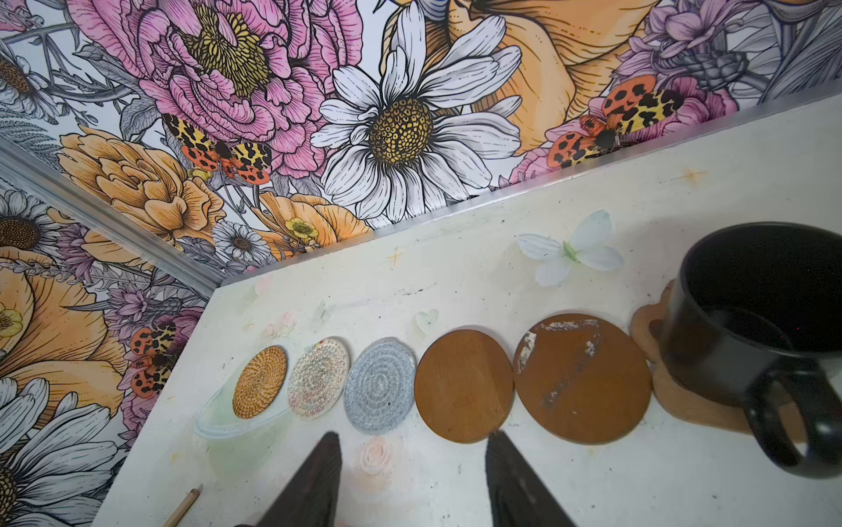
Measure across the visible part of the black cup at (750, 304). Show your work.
Physical span ≈ 12.5 cm
Edges: (750, 222), (750, 428)
Span in the image = 428 − 222 = 206 px
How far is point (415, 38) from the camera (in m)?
0.333
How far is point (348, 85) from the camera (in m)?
0.379
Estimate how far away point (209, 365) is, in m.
0.567
